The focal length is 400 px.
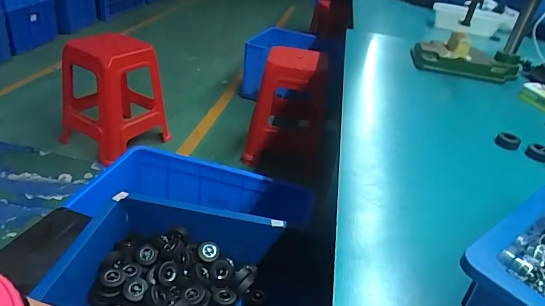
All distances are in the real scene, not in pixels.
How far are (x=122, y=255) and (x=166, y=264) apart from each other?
8.5 cm

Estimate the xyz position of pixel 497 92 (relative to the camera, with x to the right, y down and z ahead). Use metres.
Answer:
(0.611, -0.165, 1.083)

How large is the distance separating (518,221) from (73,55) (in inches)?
90.98

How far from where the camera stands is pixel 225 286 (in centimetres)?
64.3

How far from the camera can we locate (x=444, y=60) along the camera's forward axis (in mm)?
1066

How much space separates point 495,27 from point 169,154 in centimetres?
147.4

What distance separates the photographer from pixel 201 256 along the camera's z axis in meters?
0.67

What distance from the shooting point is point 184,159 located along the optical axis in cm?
124.1

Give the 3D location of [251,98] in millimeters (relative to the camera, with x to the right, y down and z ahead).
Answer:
(-144, -366, 2690)

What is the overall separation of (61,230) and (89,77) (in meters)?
1.63

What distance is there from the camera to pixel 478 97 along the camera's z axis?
1.08 meters

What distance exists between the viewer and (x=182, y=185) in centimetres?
130.1

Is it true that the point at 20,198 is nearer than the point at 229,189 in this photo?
No

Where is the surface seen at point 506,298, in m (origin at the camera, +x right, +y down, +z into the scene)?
(0.156, 0.097, 0.266)

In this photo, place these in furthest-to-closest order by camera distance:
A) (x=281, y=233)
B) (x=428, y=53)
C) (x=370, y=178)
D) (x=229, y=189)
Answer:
(x=229, y=189) → (x=428, y=53) → (x=281, y=233) → (x=370, y=178)

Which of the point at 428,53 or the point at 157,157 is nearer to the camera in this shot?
the point at 428,53

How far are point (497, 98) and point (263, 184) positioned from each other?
2.239ft

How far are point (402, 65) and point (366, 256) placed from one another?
2.694 ft

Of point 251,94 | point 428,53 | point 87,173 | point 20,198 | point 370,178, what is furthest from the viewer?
point 251,94

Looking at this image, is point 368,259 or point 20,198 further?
point 20,198

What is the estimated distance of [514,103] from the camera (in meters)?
1.01

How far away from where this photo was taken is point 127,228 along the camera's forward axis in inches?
26.93

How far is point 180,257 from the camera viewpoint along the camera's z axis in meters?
0.65
